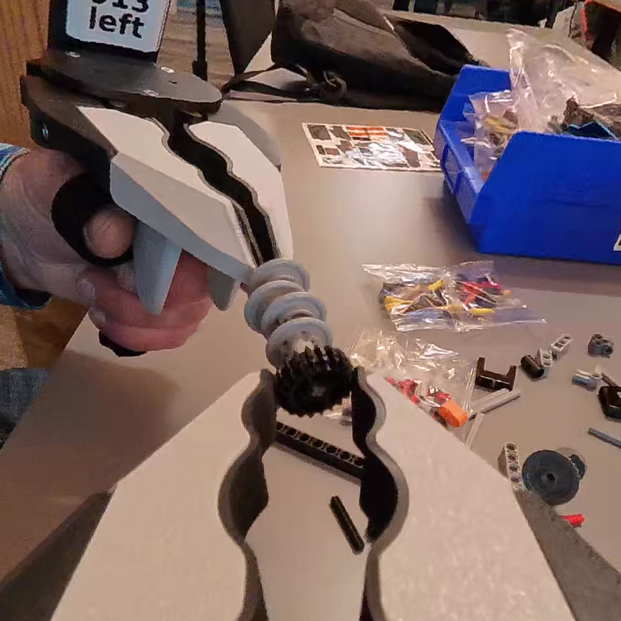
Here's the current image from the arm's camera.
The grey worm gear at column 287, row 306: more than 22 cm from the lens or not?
Nope.
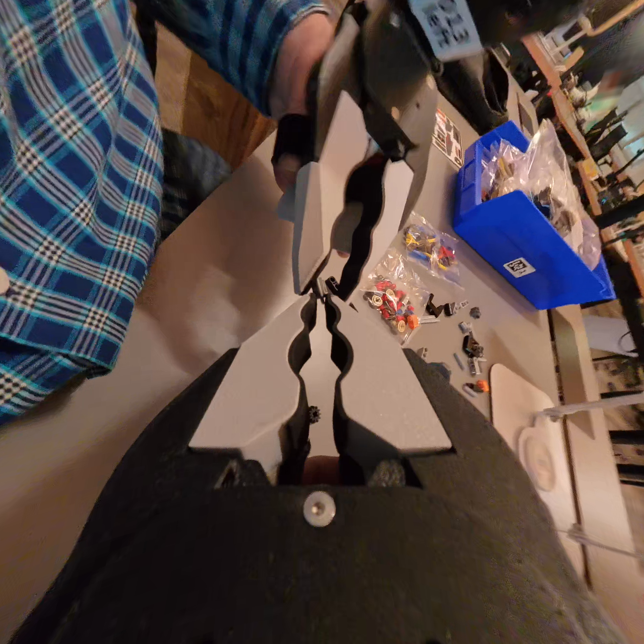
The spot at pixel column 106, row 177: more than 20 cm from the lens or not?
Nope.
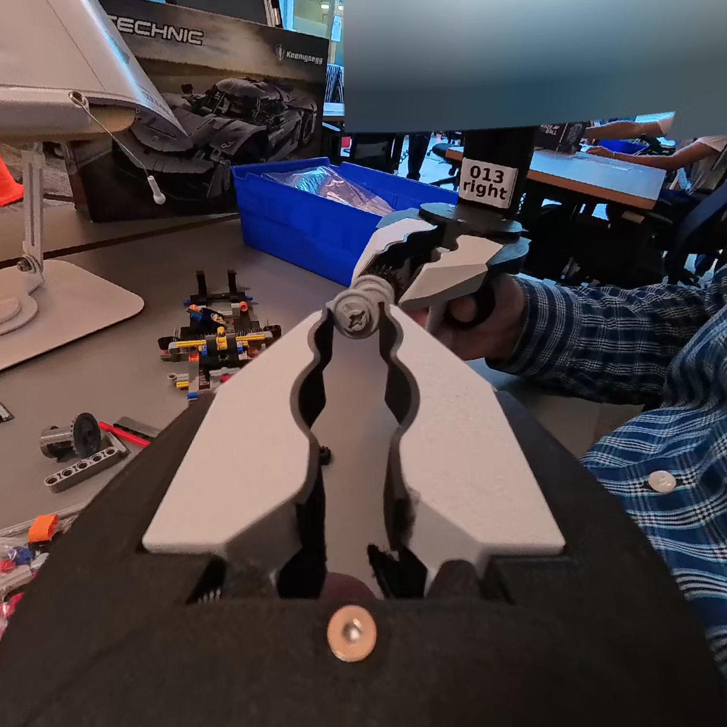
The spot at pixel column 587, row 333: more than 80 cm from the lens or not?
Nope.
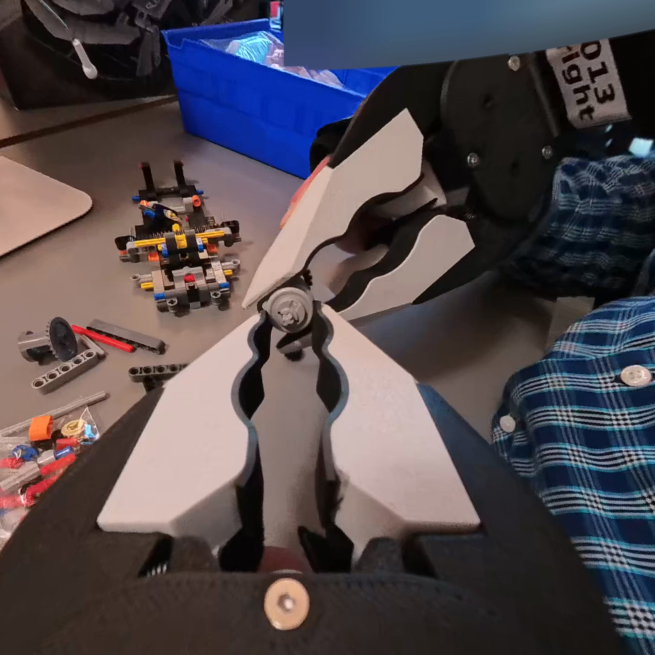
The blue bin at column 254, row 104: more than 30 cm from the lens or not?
Yep.
